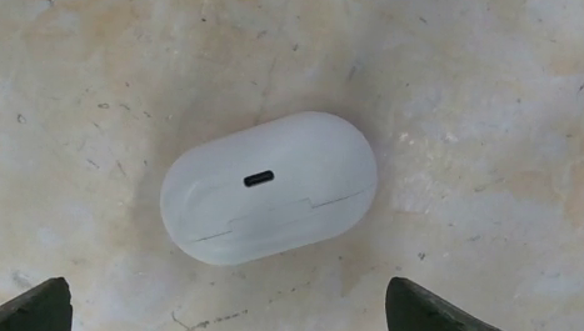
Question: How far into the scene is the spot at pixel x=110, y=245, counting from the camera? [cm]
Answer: roughly 18 cm

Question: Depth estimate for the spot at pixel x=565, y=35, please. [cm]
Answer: roughly 17 cm

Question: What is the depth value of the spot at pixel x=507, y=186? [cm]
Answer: roughly 18 cm

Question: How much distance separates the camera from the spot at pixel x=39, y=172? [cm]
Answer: roughly 18 cm

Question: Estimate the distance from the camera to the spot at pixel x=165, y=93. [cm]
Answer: roughly 17 cm

